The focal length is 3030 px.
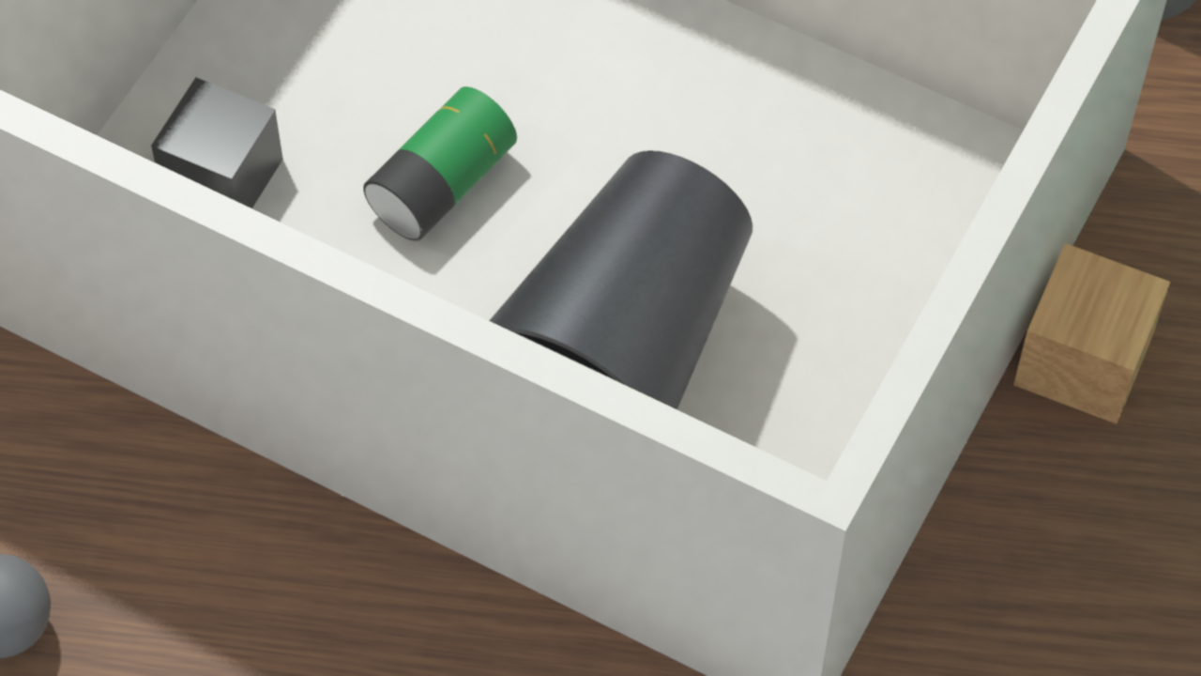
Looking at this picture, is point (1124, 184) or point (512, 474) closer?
point (512, 474)

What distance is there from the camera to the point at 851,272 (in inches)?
49.41

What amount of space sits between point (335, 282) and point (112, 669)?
0.682 ft

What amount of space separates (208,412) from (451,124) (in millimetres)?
157

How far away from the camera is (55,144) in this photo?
108.5 centimetres

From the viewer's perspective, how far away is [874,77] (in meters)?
1.304

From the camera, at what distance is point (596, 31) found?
51.77 inches

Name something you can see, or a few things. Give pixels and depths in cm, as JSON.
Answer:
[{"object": "cup", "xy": [637, 275], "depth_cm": 116.3}, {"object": "battery", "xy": [440, 163], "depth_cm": 124.3}]

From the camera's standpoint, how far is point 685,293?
3.843ft

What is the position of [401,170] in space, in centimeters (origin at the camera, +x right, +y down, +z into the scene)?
(-8.2, -6.8, 124.0)

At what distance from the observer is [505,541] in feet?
3.810

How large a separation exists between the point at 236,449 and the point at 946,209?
31.2 cm

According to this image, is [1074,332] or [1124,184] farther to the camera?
[1124,184]

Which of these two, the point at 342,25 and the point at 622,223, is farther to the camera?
the point at 342,25

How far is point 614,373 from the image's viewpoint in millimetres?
1141

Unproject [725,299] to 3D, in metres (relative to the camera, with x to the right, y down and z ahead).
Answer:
(0.052, -0.016, 1.248)

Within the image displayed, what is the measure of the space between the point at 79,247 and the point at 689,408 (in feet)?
0.834

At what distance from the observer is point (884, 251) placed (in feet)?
4.135
